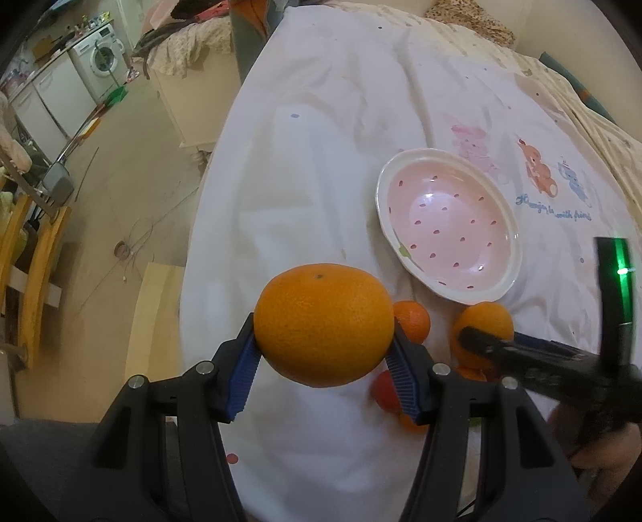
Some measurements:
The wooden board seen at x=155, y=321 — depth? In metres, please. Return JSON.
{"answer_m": 0.522}
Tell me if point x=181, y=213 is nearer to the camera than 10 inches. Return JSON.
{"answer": false}
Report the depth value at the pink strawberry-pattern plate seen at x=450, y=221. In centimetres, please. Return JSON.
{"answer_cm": 26.7}
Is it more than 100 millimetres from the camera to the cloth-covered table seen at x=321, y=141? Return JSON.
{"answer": true}
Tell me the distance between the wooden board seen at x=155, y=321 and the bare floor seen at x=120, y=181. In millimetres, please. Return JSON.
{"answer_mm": 879}
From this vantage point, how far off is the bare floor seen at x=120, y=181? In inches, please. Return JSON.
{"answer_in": 35.1}
